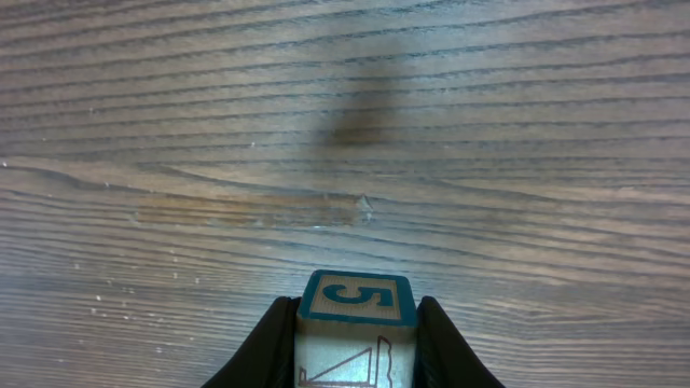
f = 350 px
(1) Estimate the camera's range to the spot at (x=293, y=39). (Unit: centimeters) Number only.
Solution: 15.6
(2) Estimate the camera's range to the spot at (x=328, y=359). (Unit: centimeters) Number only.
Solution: 7.9
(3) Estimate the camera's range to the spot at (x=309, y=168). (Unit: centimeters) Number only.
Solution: 17.4
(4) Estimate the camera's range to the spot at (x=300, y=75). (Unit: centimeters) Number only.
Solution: 16.0
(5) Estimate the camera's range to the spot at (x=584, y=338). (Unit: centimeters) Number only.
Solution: 19.6
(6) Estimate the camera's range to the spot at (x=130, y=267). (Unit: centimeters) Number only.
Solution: 20.0
